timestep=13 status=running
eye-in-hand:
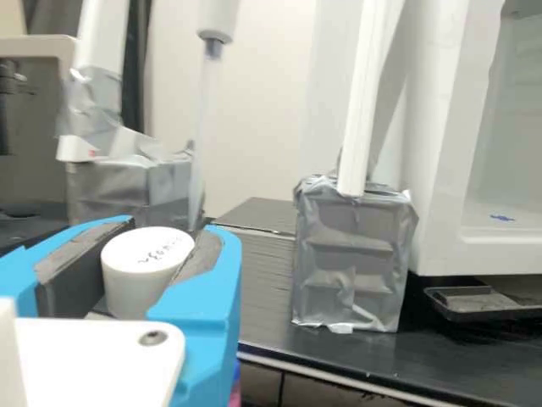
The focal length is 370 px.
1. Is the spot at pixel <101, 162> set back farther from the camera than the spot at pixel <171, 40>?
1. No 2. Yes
1
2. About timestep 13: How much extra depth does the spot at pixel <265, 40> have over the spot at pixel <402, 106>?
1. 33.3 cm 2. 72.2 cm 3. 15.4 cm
2
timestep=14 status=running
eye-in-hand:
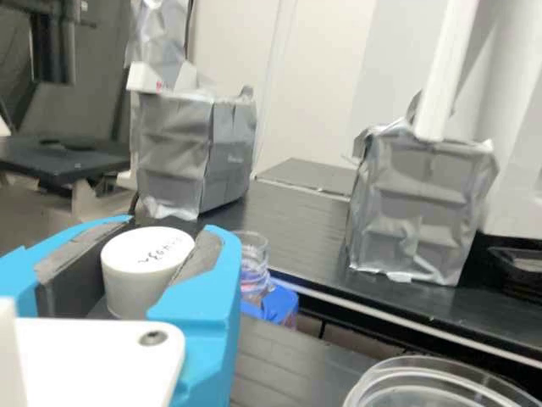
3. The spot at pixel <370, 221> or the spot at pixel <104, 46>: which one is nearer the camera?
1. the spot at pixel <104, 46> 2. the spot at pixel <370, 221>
2
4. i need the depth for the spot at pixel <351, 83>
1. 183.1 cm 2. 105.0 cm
2
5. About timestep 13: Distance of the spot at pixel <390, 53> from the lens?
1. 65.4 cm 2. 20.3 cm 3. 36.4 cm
3
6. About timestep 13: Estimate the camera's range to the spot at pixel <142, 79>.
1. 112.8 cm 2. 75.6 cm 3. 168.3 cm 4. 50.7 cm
1
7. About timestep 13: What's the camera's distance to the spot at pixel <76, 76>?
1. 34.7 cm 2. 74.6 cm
1
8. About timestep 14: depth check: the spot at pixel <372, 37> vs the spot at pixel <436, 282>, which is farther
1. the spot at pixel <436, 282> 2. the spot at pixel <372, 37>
2
